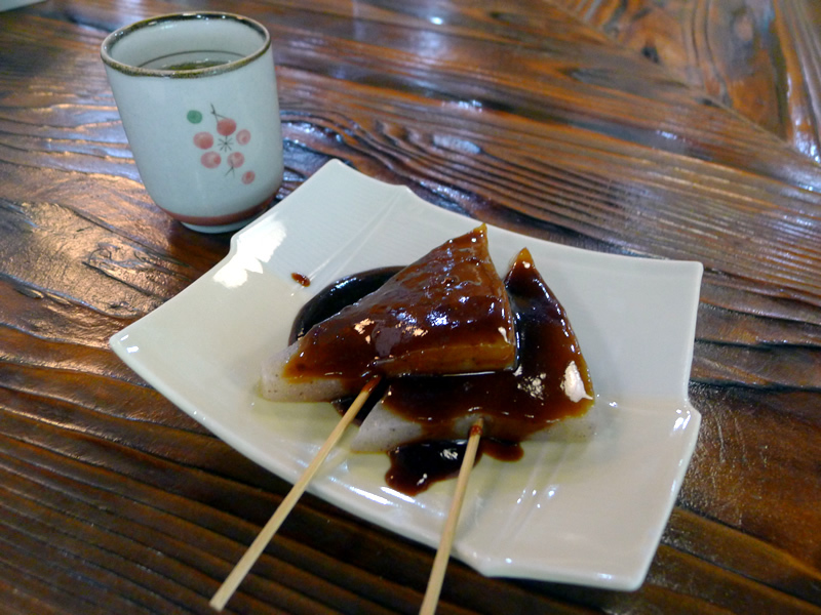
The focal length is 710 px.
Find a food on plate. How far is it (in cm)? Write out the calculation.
Pixel: (442, 360)
Endpoints: (267, 363), (587, 369)
Size in pixels = √((587 − 267)² + (369 − 363)²) = 320 px
True size ≈ 10.2 cm
Depth = focal length × true size ÷ size in pixels = 710 × 10.2 ÷ 320 = 22.6 cm
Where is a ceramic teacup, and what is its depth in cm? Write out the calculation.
Pixel: (199, 115)
Endpoints: (168, 16), (236, 228)
Size in pixels = √((236 − 168)² + (228 − 16)²) = 223 px
True size ≈ 9.0 cm
Depth = focal length × true size ÷ size in pixels = 710 × 9.0 ÷ 223 = 28.7 cm
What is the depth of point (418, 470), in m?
0.213
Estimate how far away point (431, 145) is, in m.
0.390
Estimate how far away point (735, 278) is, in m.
0.304
